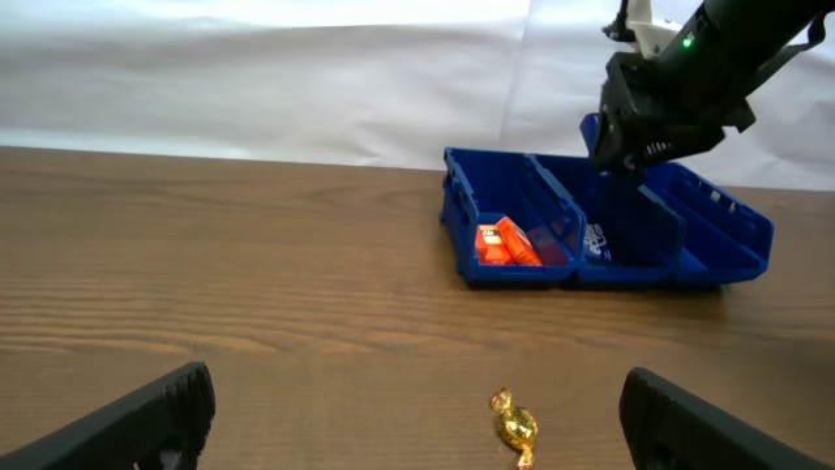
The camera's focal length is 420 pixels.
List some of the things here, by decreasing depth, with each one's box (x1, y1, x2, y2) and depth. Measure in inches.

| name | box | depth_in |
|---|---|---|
| dark blue candy packet | [583, 223, 613, 265] | 17.7 |
| orange candy packet | [475, 225, 514, 265] | 16.8 |
| orange candy packet | [496, 217, 543, 266] | 16.7 |
| blue plastic bin | [441, 148, 774, 286] | 15.2 |
| gold wrapped candy | [491, 388, 538, 470] | 10.6 |

